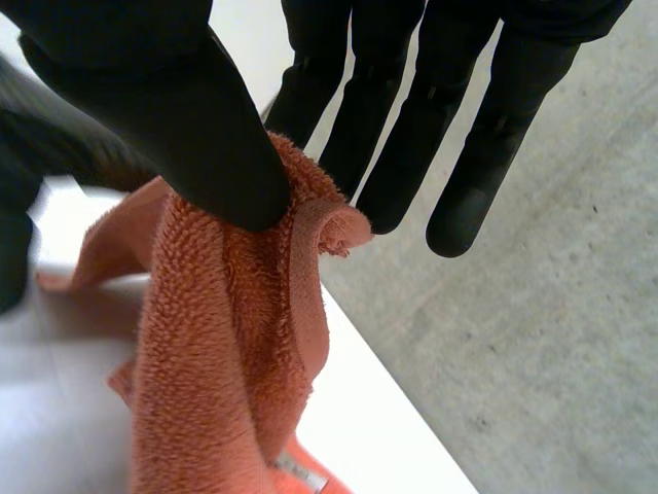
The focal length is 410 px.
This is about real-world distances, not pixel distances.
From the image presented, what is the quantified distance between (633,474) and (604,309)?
22.0 centimetres

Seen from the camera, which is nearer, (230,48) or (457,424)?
(457,424)

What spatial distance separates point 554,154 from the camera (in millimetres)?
643

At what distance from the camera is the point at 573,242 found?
614 millimetres

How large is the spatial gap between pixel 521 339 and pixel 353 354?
26.7 centimetres

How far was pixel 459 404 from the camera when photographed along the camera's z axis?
2.174 feet

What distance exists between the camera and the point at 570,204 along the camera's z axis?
62.3 centimetres

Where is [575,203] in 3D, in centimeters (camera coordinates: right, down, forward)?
(38.5, -6.2, 61.9)

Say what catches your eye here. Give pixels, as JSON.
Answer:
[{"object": "orange terry-cloth towel", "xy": [227, 351]}]

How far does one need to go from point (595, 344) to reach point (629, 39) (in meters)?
0.463

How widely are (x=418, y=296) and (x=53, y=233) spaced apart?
0.553 metres

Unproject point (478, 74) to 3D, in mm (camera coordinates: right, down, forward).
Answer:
(274, -302, 720)

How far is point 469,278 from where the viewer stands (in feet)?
2.240

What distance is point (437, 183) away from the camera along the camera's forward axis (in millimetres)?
733

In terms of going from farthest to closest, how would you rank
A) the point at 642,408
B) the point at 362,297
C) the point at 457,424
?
the point at 362,297 → the point at 457,424 → the point at 642,408

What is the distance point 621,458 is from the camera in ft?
1.804

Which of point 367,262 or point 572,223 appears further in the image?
point 367,262

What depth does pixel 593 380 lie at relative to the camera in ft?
1.892
